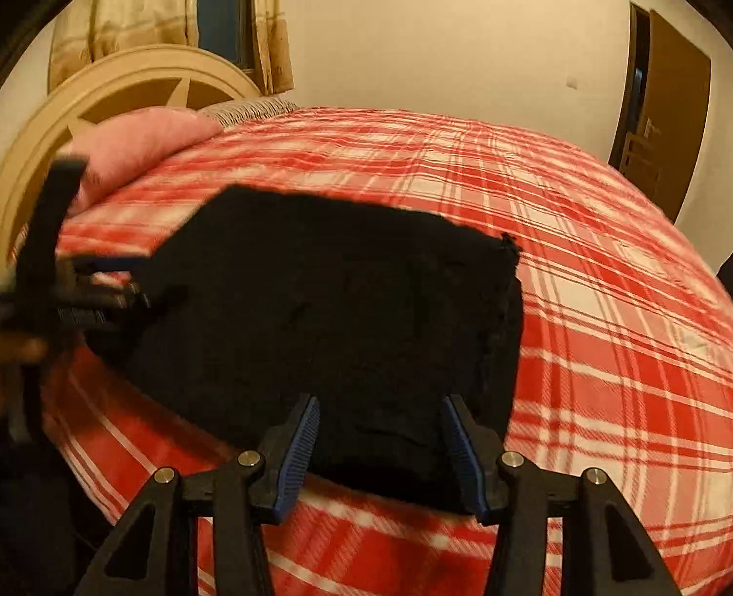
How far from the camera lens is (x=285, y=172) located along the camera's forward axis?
0.457 meters

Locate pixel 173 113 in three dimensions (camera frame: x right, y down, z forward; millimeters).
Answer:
(-618, -607, 673)

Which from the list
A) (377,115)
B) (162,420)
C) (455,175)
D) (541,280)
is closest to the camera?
(162,420)

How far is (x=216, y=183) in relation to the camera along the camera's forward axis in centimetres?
44.3

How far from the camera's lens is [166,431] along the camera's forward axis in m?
0.143

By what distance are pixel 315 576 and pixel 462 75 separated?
2.389m

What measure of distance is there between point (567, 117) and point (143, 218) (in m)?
2.457

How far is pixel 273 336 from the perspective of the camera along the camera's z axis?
6.01 inches

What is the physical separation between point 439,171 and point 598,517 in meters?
0.468

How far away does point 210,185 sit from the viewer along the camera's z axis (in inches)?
17.26

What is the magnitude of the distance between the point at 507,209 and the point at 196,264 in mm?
348

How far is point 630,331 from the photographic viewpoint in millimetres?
182

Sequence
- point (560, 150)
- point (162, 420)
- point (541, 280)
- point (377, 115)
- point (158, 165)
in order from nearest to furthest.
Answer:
1. point (162, 420)
2. point (541, 280)
3. point (158, 165)
4. point (560, 150)
5. point (377, 115)

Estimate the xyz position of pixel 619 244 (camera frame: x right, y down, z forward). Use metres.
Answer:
(0.355, -0.085, 0.305)

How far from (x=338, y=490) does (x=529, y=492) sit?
10.0 cm

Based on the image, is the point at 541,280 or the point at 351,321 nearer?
the point at 351,321

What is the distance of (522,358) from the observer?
169 mm

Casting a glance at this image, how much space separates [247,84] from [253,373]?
1903 mm

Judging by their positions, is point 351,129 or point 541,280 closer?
point 541,280

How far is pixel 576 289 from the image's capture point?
8.74 inches

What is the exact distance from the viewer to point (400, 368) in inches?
5.37

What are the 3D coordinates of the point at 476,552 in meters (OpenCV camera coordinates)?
(0.051, 0.119, 0.095)

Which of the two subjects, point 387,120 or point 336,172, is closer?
point 336,172
